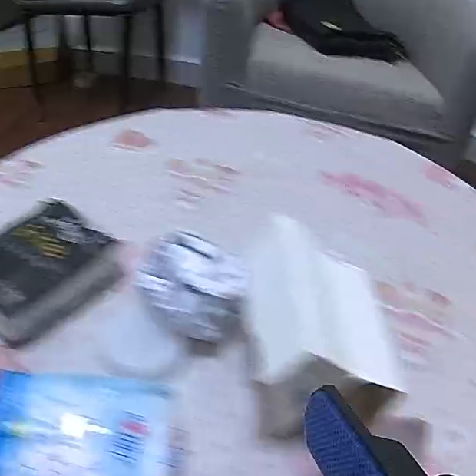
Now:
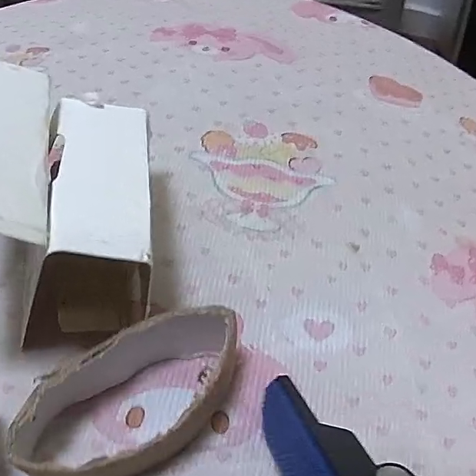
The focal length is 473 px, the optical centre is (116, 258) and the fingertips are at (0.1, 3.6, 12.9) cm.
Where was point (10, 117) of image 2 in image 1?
[302, 269]
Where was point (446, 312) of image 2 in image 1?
out of view
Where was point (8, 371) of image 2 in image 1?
[265, 452]
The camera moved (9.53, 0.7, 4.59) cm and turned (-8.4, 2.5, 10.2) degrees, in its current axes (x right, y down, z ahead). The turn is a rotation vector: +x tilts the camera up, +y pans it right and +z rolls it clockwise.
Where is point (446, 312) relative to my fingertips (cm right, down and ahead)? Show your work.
In image 1: out of view, so can't triangulate
Depth ≈ 12.7 cm
Right of the camera ≈ 10.8 cm
Down from the camera ≈ 1.8 cm
Offset = (right, down, depth) − fingertips = (10.8, 1.8, 12.7) − (0.1, 3.6, 12.9) = (10.7, -1.8, -0.2) cm
Would the fingertips close on that exact spot? no
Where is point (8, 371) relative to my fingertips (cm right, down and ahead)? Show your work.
In image 1: (265, 452)
Lens distortion: too large to triangulate
Depth ≈ 13.7 cm
Right of the camera ≈ -3.3 cm
Down from the camera ≈ 3.4 cm
Offset = (right, down, depth) − fingertips = (-3.3, 3.4, 13.7) − (0.1, 3.6, 12.9) = (-3.4, -0.2, 0.8) cm
Would the fingertips close on that exact spot? maybe
